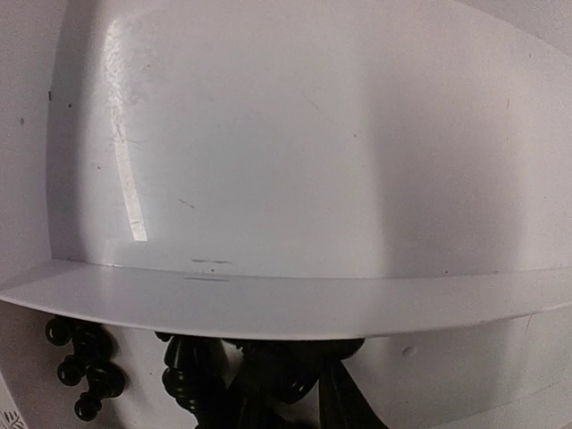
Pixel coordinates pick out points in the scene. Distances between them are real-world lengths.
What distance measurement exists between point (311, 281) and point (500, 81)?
9.7cm

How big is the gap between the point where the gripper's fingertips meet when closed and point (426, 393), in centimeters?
6.3

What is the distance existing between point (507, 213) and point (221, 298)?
0.334 feet

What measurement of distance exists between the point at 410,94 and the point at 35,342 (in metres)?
0.140

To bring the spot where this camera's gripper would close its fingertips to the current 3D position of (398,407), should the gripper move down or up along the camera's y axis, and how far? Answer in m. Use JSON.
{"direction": "down", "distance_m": 0.029}

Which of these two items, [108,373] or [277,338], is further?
[108,373]

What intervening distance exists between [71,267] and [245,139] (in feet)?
0.223

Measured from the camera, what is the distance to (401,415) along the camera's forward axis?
104mm

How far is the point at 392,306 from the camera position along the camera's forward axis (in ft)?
0.249

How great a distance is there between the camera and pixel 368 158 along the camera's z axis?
0.279 ft

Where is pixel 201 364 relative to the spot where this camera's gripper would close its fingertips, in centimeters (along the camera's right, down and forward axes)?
(-2.7, -0.7, -1.2)

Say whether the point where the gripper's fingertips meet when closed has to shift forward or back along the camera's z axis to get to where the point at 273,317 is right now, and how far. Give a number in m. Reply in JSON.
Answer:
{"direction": "back", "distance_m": 0.025}

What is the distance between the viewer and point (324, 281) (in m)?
0.089

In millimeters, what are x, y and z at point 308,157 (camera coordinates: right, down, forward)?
(6, -15, 84)

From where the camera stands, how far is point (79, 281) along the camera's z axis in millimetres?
72

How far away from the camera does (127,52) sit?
0.243ft

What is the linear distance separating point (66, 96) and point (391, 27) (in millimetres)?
104

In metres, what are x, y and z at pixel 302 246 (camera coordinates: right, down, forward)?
(0.004, 0.010, 0.088)

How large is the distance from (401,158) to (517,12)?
8.8 cm

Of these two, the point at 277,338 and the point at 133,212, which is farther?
the point at 133,212

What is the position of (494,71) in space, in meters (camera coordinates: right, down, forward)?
(0.073, -0.050, 0.083)

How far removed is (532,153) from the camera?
8.9cm

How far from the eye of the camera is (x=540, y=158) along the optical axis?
90 mm

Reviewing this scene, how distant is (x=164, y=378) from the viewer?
0.078 m
